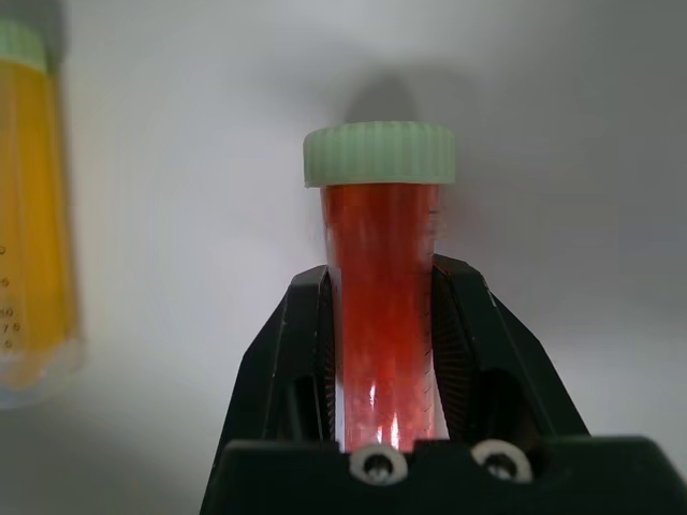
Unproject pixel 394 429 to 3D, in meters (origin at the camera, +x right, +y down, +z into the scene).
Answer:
(0.013, 0.039, 0.095)

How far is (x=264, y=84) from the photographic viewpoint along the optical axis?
0.12m

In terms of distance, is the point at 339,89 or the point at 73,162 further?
the point at 73,162

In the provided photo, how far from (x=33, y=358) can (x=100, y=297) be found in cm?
2.8

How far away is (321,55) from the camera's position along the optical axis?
11.0 cm

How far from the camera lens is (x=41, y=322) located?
133mm

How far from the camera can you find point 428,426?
3.97 inches

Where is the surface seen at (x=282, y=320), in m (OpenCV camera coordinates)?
(-0.010, 0.012, 0.078)

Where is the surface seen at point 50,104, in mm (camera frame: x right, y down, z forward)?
(-90, -48, 131)

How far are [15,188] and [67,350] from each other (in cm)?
5.8

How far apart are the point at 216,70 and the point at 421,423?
4.28 inches

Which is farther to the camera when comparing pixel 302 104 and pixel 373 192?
pixel 302 104

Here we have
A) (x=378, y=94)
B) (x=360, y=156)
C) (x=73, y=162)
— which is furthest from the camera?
(x=73, y=162)

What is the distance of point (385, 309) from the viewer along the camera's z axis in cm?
8.6

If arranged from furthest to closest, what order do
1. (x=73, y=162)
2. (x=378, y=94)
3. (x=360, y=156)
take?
1. (x=73, y=162)
2. (x=378, y=94)
3. (x=360, y=156)

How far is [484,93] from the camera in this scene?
0.10 metres

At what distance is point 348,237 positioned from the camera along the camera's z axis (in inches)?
3.40

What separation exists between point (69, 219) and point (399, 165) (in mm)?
119

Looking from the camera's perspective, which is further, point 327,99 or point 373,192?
point 327,99

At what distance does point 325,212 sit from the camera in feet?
0.30

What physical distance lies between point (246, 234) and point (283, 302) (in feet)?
0.15

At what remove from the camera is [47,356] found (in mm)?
141
